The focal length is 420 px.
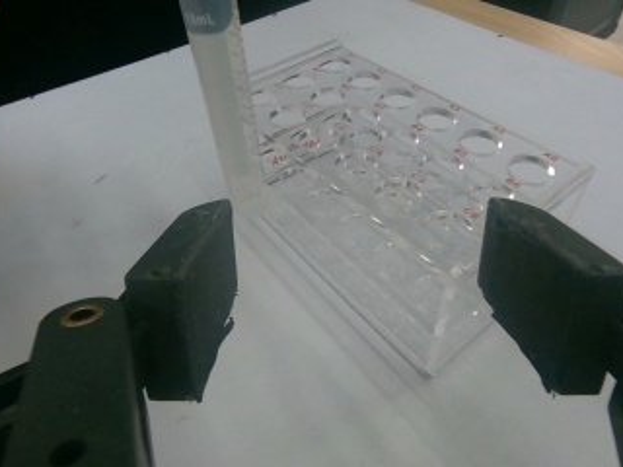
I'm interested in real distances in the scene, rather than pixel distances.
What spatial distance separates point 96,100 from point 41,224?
146 mm

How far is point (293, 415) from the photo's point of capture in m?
0.174

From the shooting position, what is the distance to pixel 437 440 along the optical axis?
0.163 meters

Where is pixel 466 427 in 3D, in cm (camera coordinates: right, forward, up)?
(6.1, 16.5, -7.7)

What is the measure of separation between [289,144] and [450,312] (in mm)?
96

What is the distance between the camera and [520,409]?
0.549 feet

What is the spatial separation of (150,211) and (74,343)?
21.3 centimetres

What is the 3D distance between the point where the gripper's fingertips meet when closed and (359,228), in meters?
0.062

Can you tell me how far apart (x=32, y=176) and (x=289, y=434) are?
25.5 cm

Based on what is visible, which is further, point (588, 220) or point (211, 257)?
point (588, 220)

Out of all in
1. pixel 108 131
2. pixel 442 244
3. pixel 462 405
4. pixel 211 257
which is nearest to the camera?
pixel 211 257

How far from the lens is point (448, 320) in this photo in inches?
5.81

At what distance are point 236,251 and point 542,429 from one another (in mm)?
166

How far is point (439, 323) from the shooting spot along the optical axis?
0.150 metres

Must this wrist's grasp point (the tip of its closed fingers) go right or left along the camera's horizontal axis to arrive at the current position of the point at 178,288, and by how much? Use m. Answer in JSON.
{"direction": "left", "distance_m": 0.036}

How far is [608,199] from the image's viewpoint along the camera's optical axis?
23.9 cm

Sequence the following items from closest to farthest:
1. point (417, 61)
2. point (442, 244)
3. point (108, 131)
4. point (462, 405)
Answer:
point (442, 244) < point (462, 405) < point (108, 131) < point (417, 61)

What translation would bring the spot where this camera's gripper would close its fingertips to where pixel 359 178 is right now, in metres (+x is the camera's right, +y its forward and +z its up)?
(0.005, 0.054, 0.028)

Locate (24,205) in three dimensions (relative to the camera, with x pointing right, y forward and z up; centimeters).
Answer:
(-18.4, 27.8, 1.8)

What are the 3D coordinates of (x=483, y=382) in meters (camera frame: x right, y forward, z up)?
(0.073, 0.176, -0.063)

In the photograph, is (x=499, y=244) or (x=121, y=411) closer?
(x=121, y=411)

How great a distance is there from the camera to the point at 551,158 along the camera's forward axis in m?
0.162

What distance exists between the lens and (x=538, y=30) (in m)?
0.433

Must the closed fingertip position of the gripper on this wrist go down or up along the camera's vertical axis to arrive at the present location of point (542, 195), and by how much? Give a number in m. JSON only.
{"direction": "up", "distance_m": 0.020}

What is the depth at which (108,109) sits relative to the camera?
1.147 feet

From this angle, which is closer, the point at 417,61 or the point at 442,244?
the point at 442,244

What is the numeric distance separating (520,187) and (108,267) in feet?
0.688
